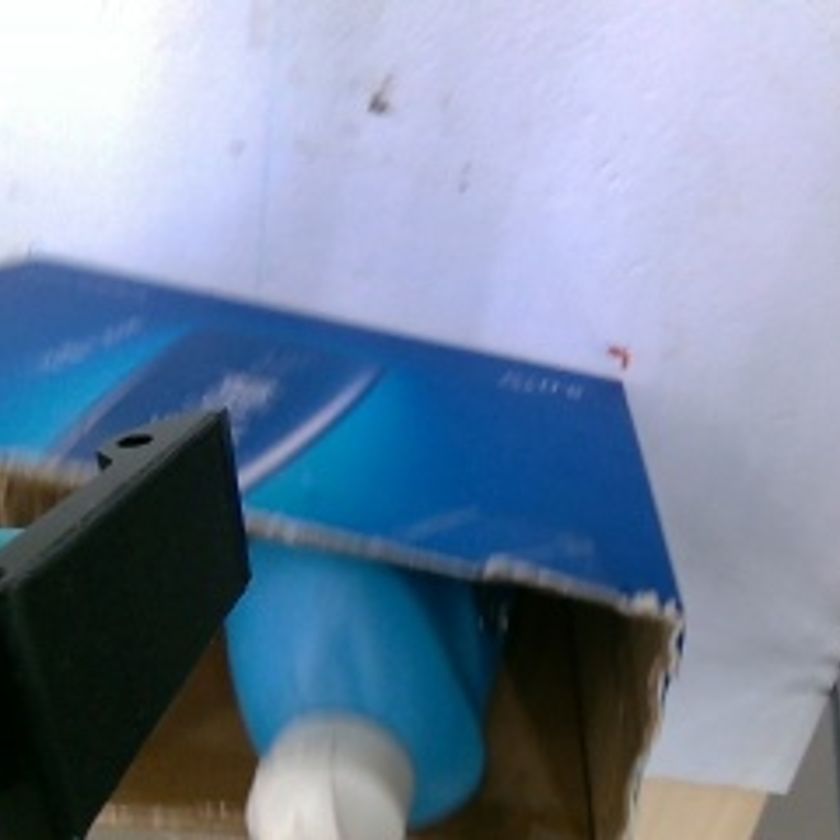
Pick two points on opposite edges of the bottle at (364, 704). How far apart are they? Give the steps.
Physical size ≈ 5.9 cm
Edges: (237, 687), (479, 720)
Size in pixels = √((479 − 237)² + (720 − 687)²) = 244 px
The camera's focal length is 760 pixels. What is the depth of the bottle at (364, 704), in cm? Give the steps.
Depth = focal length × physical size / size in pixels = 760 × 5.9 / 244 = 18.4 cm
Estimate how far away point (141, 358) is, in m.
0.227
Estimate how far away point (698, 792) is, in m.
0.413
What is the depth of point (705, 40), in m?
0.276
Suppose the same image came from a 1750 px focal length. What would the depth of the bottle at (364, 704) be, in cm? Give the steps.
Depth = focal length × physical size / size in pixels = 1750 × 5.9 / 244 = 42.3 cm
